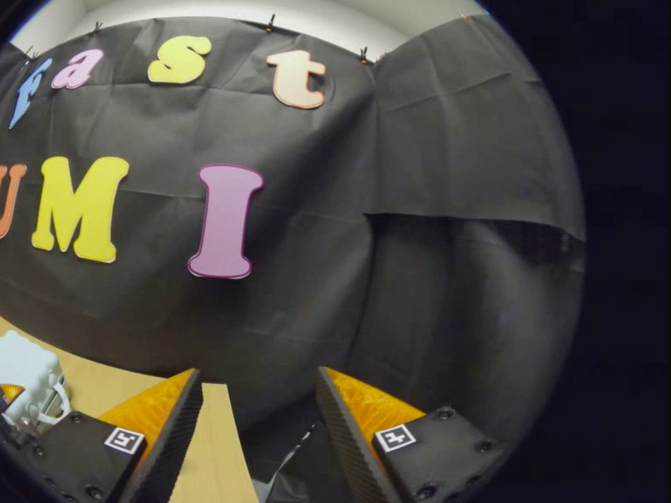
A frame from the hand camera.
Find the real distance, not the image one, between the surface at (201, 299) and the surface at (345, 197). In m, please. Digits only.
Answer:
0.531
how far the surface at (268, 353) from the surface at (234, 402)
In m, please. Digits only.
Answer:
0.221
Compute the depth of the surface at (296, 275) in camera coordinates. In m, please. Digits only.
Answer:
0.768
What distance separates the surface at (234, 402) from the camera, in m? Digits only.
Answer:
0.698
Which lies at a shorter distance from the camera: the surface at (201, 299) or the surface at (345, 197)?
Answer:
surface at (201, 299)
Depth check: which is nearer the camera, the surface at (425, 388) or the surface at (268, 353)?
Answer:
surface at (425, 388)
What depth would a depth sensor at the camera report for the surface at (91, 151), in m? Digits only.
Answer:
0.501
